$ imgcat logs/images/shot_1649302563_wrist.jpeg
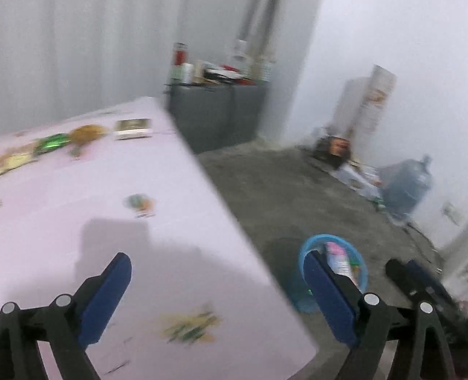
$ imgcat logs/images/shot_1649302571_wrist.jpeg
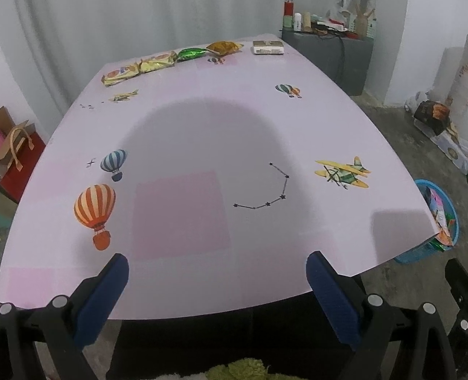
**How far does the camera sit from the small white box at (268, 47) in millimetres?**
449

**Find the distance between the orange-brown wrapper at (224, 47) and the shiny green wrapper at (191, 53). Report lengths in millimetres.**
80

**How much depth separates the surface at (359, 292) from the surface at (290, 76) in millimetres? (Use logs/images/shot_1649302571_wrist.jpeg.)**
314

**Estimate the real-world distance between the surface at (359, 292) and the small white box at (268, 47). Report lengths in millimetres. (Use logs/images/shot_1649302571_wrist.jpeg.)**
535

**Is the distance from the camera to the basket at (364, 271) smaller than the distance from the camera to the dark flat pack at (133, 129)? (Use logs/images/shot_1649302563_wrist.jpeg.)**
No.

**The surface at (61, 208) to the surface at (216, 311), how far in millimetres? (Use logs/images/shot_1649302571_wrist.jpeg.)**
225

